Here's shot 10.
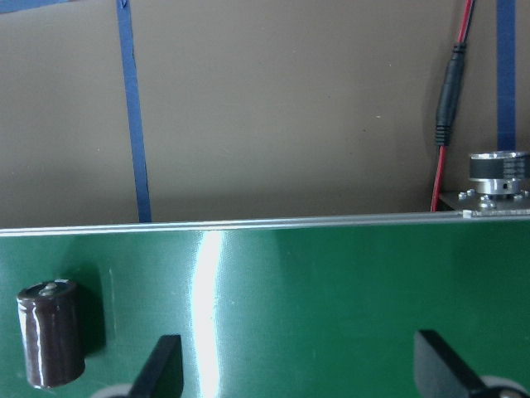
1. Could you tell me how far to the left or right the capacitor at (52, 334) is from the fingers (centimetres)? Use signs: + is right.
-13.3
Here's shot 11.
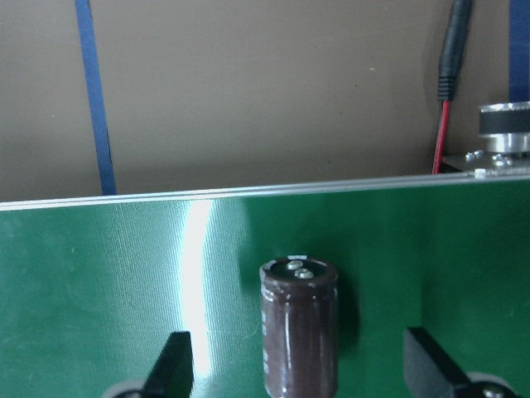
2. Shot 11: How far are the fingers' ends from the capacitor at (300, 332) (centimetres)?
1.4
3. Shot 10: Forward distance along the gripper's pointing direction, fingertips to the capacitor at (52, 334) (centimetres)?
5.3
